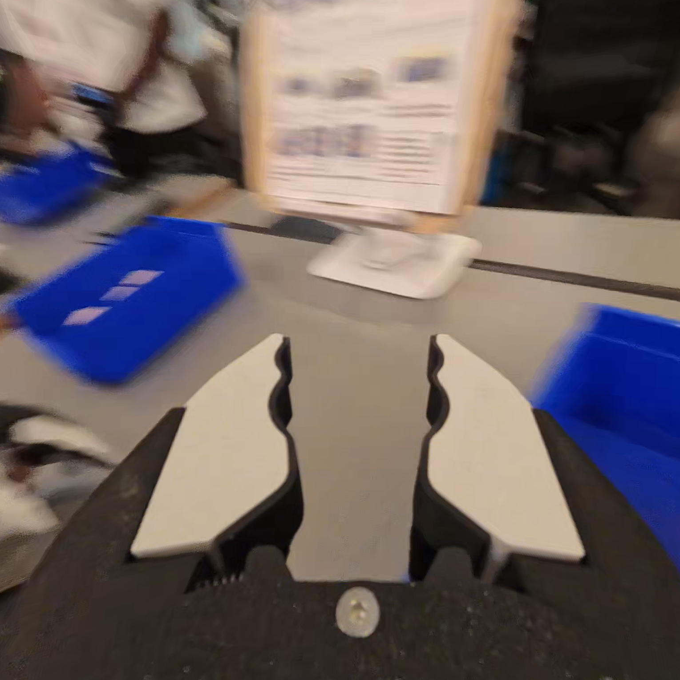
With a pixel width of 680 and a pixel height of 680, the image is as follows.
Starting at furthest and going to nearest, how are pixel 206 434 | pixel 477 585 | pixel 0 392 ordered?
1. pixel 0 392
2. pixel 206 434
3. pixel 477 585

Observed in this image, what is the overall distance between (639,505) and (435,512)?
0.918 feet

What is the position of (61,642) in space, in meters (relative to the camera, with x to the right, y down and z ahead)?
(-0.038, 0.042, 0.049)

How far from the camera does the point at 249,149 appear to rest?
54.7 centimetres

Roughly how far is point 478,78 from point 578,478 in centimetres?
37.9

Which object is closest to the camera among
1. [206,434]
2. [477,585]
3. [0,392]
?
[477,585]

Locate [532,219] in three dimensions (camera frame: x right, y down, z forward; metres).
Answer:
(0.309, -0.190, 0.566)

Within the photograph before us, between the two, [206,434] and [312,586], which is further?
[206,434]

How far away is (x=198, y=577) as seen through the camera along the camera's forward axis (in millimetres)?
57

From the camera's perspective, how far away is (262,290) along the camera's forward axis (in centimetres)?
62.1

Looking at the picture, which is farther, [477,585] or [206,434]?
[206,434]

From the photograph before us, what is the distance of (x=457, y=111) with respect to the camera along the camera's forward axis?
0.347 meters

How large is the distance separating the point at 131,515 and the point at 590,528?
8.3 cm

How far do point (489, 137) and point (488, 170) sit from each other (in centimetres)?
193.0

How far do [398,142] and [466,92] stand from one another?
0.077 meters

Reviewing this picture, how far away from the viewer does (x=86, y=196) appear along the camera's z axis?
4.317 feet

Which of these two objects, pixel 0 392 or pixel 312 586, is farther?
pixel 0 392

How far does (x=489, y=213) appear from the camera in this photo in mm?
615

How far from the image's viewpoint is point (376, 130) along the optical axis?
15.95 inches

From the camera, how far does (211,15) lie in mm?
2160

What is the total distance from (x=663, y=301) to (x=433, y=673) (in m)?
0.490

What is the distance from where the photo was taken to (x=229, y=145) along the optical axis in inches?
77.07

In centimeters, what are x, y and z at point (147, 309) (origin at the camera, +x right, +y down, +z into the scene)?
(-25.9, -3.7, 51.0)
